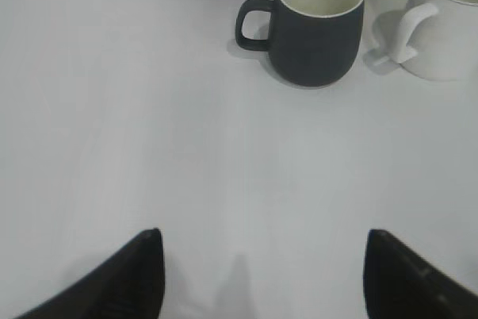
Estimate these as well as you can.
The distance from the fingertips to the charcoal-black mug near column 311, row 44 is 10.0 inches.
